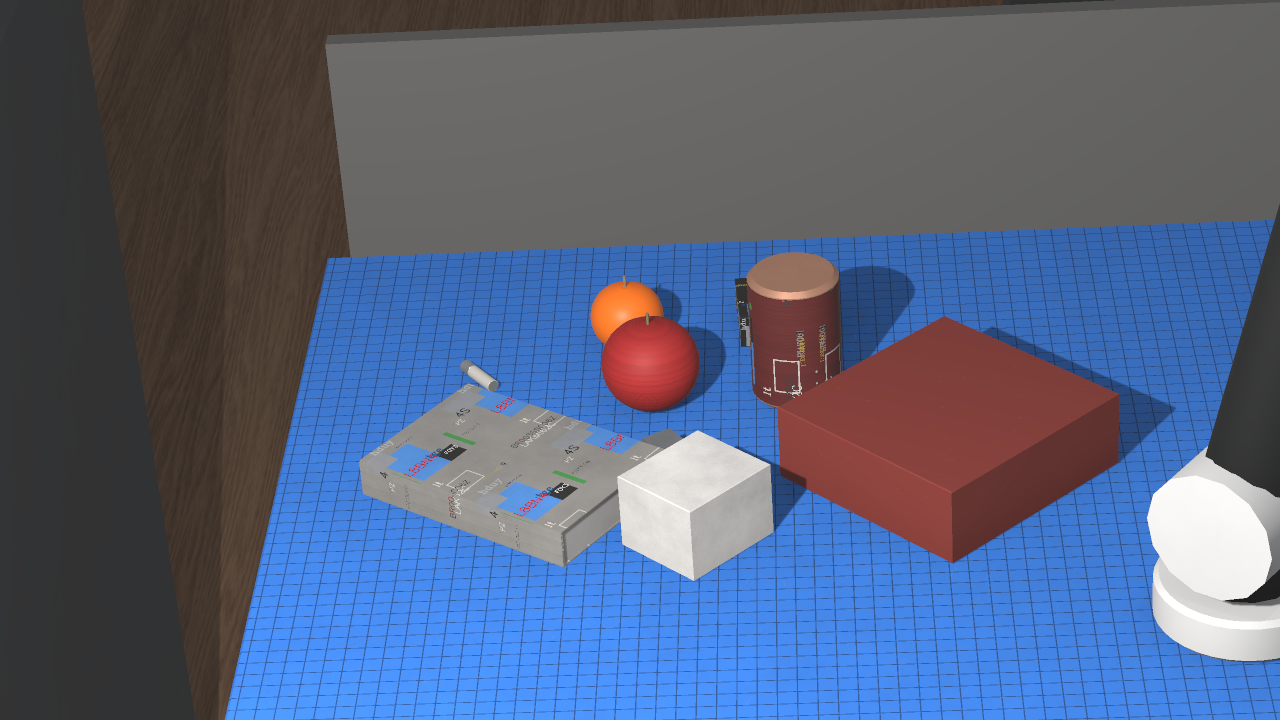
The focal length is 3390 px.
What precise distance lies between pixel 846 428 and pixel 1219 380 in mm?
346

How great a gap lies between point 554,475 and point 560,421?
80mm

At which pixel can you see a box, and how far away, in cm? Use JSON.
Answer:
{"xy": [948, 437], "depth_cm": 256.7}

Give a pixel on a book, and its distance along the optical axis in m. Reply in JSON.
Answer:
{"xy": [507, 473], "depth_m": 2.623}

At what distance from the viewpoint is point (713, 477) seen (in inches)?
100.06

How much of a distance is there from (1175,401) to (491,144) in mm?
762

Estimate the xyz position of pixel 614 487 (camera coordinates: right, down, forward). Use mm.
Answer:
(-20, 98, 2596)

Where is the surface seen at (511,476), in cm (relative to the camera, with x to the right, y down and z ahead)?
(-9.9, 9.0, 261.9)

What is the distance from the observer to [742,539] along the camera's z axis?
2.56 metres

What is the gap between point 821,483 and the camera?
261.7cm

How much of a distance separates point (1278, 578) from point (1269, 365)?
7.41 inches

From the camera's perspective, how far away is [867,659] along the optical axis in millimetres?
2435

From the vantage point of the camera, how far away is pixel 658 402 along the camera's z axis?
2719 mm

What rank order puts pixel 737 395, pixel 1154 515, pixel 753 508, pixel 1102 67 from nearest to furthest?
pixel 1154 515 → pixel 753 508 → pixel 737 395 → pixel 1102 67

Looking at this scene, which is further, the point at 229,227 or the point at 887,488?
the point at 229,227

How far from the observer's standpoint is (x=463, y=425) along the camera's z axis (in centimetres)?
268.9

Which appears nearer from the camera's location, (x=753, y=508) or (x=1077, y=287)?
(x=753, y=508)

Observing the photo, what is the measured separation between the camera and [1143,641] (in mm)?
2433

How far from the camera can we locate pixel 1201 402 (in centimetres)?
270.9
